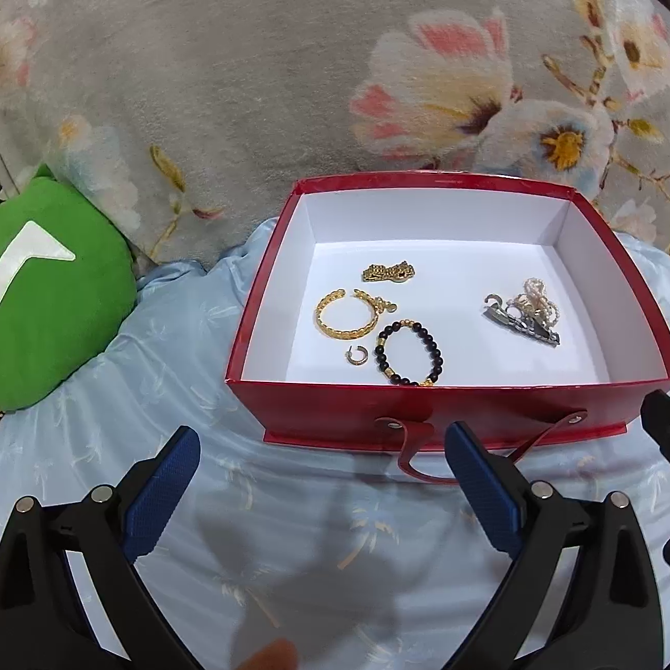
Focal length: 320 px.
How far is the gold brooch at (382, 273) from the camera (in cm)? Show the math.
True size ≈ 5.6 cm
Edge pixels: (361, 276), (414, 270)
Apparent size = √((414 − 361)² + (276 − 270)²) = 53 px
Depth = focal length × true size / apparent size = 320 × 5.6 / 53 = 33.8 cm
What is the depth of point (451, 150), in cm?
29.1
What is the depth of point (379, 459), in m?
0.21
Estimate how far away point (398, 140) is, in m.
0.29
